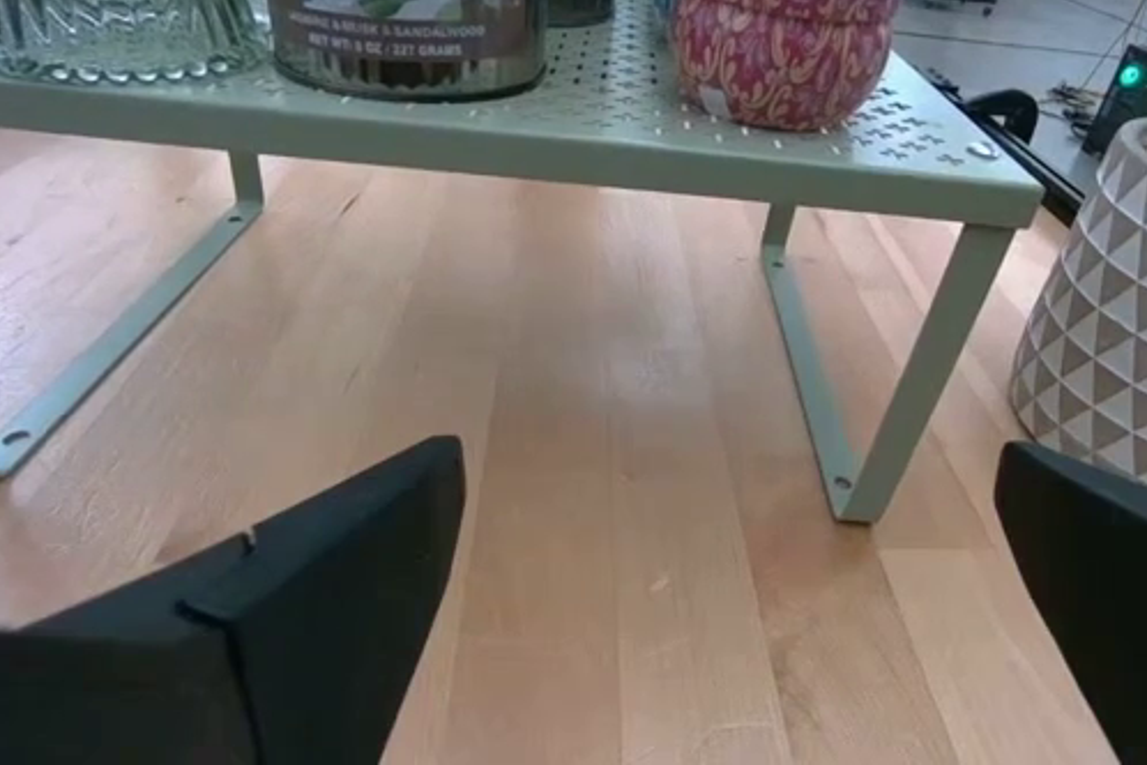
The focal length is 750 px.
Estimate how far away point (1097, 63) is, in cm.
365.7
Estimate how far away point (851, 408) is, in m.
0.329
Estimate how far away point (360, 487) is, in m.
0.087
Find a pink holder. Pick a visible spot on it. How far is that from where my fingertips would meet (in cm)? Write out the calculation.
Where the fingertips would meet: pixel (745, 480), depth ≈ 10.9 cm
Pink holder: pixel (781, 26), depth ≈ 18.6 cm
Ahead = object depth - fingertip depth = 18.6 - 10.9 = 7.7 cm
Right of the fingertips ≈ 1.7 cm
Down from the fingertips ≈ -10.0 cm
Straight-line distance = √(ahead² + right² + down²) = √(7.7² + 1.7² + (-10.0)²) = 12.7 cm
